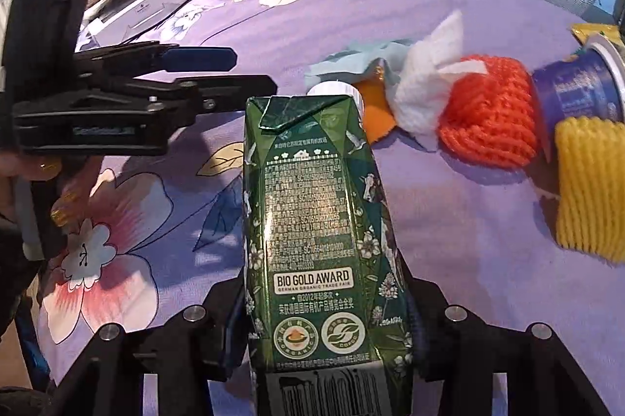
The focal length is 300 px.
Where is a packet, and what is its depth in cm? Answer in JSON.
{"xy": [326, 293], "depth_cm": 7.9}
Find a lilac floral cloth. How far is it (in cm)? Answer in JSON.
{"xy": [160, 231], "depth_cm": 18.6}
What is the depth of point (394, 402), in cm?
6.3
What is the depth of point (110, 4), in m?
0.49
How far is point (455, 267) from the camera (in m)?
0.15
